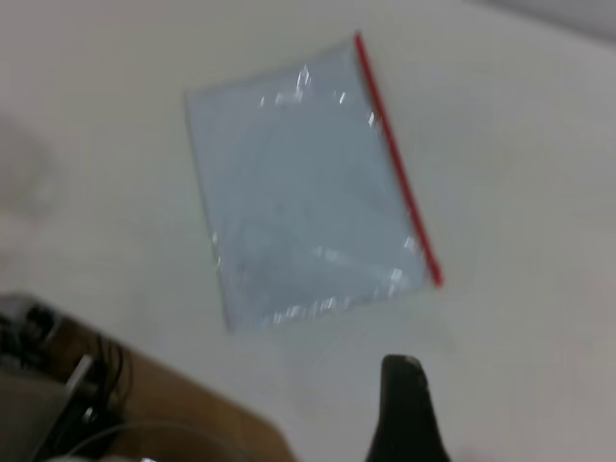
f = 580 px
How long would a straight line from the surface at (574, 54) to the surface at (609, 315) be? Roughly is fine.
It's about 31 cm.

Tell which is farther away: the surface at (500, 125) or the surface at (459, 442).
My answer is the surface at (500, 125).

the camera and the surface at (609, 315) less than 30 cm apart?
no

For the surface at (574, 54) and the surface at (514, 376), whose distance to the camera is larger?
the surface at (574, 54)

